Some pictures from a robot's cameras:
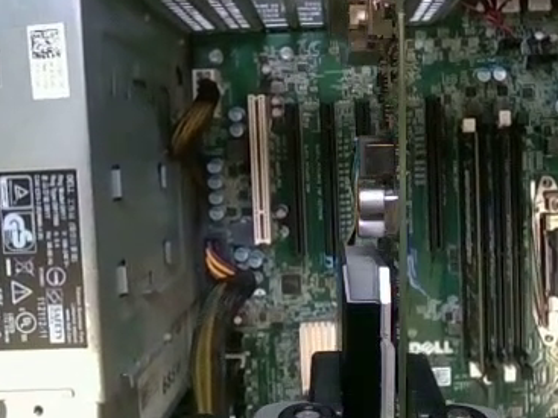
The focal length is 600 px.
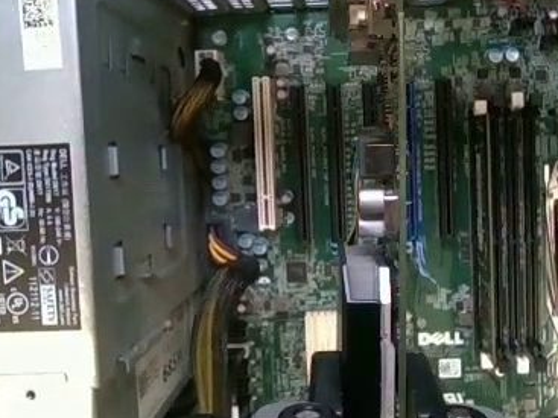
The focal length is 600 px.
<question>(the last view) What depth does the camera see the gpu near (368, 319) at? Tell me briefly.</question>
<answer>Maybe 139 mm.</answer>
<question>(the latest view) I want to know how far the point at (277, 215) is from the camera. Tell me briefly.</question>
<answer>Maybe 342 mm.</answer>
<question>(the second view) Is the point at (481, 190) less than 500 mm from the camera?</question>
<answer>yes</answer>
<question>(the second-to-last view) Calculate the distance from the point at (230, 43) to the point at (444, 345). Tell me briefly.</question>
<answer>Estimated: 221 mm.</answer>
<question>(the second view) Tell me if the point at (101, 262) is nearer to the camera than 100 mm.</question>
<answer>no</answer>
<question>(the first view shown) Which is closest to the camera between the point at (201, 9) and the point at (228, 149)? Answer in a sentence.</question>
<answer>The point at (201, 9) is in front.</answer>
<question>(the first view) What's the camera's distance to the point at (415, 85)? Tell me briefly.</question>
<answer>344 mm or so.</answer>
